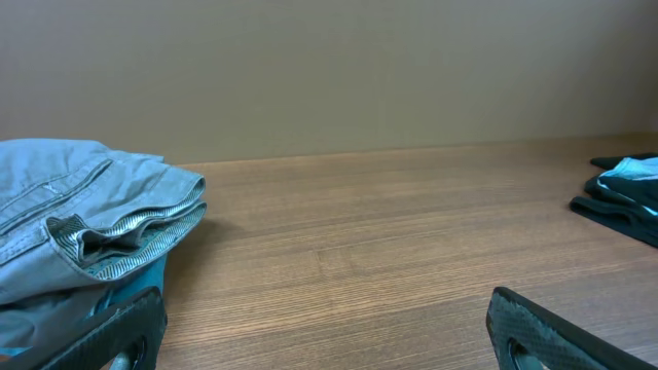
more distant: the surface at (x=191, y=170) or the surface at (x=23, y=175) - the surface at (x=191, y=170)
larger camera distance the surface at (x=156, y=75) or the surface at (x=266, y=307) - the surface at (x=156, y=75)
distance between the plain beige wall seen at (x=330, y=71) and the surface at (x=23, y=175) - 435 mm
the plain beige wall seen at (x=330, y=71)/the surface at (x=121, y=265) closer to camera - the surface at (x=121, y=265)
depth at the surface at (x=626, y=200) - 480 mm
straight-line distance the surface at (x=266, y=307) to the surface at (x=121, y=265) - 129 mm
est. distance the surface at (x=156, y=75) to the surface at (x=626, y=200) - 728 mm
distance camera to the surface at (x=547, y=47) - 650 mm
